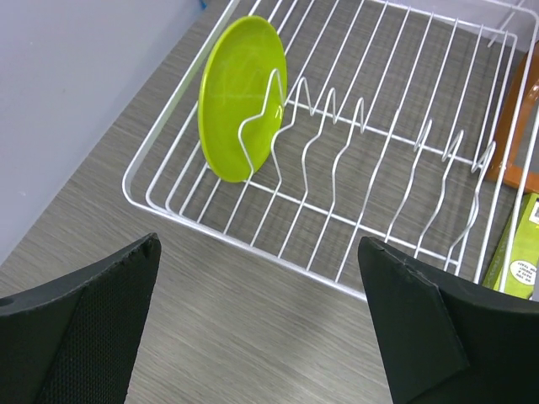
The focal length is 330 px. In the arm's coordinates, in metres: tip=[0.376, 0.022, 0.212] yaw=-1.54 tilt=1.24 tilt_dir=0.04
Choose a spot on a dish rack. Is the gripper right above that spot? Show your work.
Dish rack: at (393, 172)
Going straight down, the gripper lands at: (268, 291)
Offset right in the picture ≈ 0.139 m
Offset up in the picture ≈ 0.126 m
Picture right, in the arm's axes = (cos(yaw), sin(yaw)) = (cos(-1.54), sin(-1.54)) = (0.031, -1.000)
Picture up, in the arm's axes = (-sin(yaw), cos(yaw)) = (1.000, 0.031)
Move = offset right * picture right + offset up * picture up = 0.139 * (0.031, -1.000) + 0.126 * (1.000, 0.031) = (0.130, -0.135) m
New position = tip + move = (0.376, 0.022) + (0.130, -0.135) = (0.506, -0.113) m
Length of the move = sqrt(0.130^2 + (-0.135)^2) = 0.187 m
Lined up (within 0.02 m)? 0.187 >= 0.02, so no
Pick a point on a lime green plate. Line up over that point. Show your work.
Lime green plate: at (248, 50)
Going straight down, the gripper lands at: (268, 291)
Offset right in the picture ≈ -0.016 m
Offset up in the picture ≈ 0.197 m
Picture right, in the arm's axes = (cos(yaw), sin(yaw)) = (cos(-1.54), sin(-1.54)) = (0.031, -1.000)
Picture up, in the arm's axes = (-sin(yaw), cos(yaw)) = (1.000, 0.031)
Move = offset right * picture right + offset up * picture up = -0.016 * (0.031, -1.000) + 0.197 * (1.000, 0.031) = (0.197, 0.022) m
New position = tip + move = (0.376, 0.022) + (0.197, 0.022) = (0.573, 0.044) m
Length of the move = sqrt(0.197^2 + 0.022^2) = 0.198 m
Already lined up (within 0.02 m)? 0.198 >= 0.02, so no
